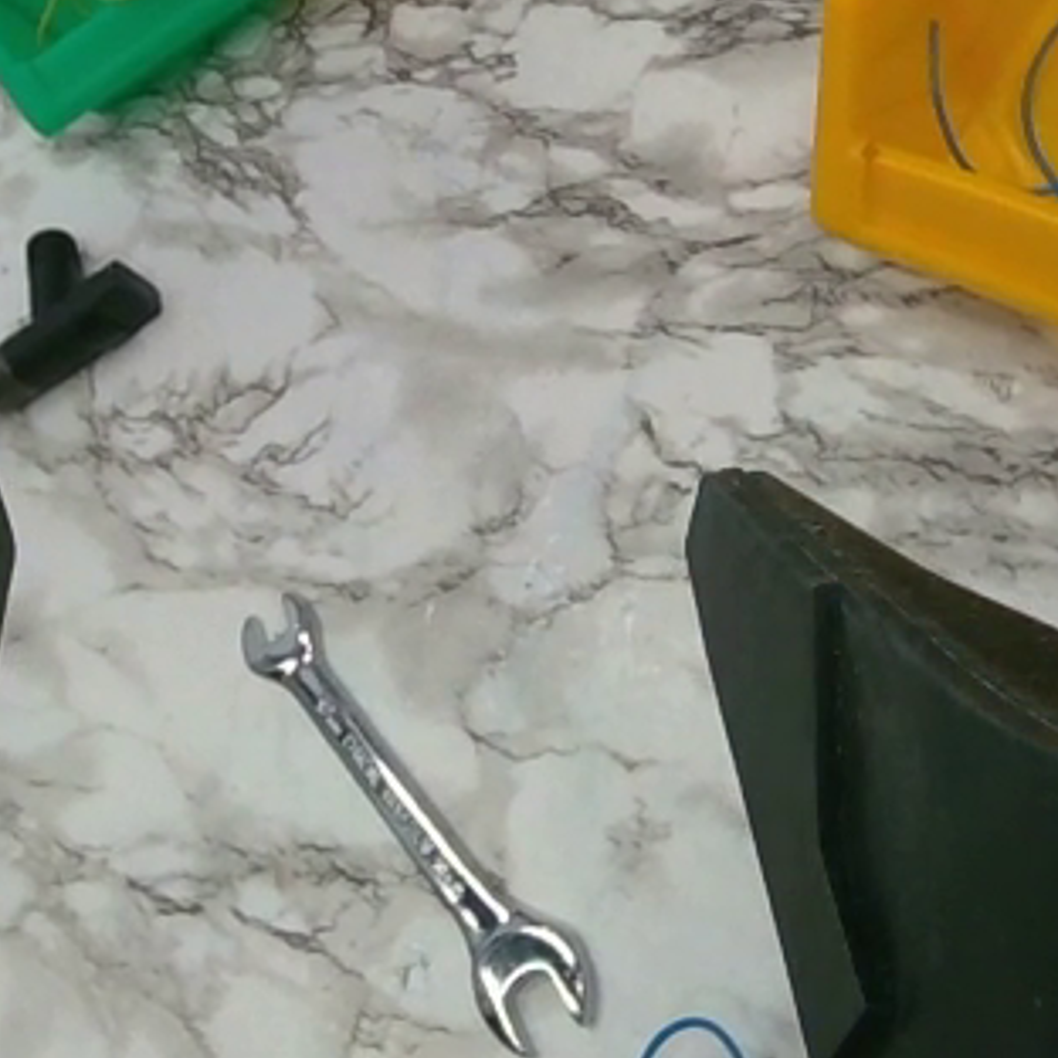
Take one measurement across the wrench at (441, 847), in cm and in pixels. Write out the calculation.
Actual span ≈ 12.4 cm
Endpoints: (284, 611), (527, 975)
Apparent span = √((527 - 284)² + (975 - 611)²) = 438 px
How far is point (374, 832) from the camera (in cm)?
35.9
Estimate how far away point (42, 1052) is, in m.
0.39
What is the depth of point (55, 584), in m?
0.46
